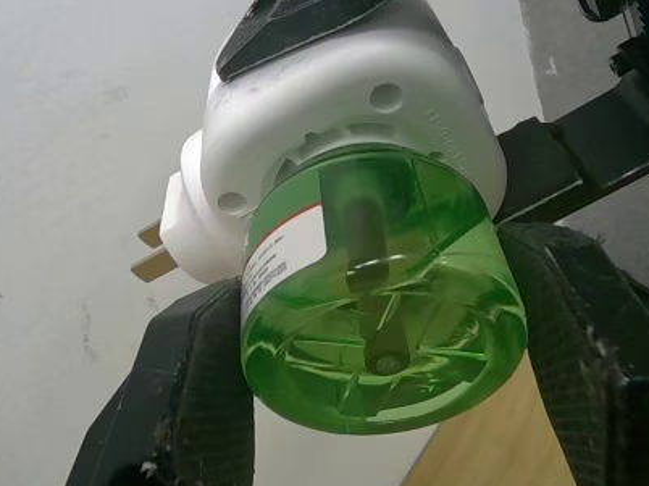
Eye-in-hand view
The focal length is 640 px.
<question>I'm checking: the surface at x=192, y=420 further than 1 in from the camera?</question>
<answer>Yes</answer>
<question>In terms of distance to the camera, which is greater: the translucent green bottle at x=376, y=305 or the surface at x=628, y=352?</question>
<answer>The translucent green bottle at x=376, y=305</answer>
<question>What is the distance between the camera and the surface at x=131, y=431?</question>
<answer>About 3 in</answer>
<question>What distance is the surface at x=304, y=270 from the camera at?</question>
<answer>About 3 in</answer>
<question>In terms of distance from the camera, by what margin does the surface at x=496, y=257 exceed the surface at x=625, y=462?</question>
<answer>About 1 in</answer>
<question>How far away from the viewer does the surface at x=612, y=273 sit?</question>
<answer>About 3 in</answer>
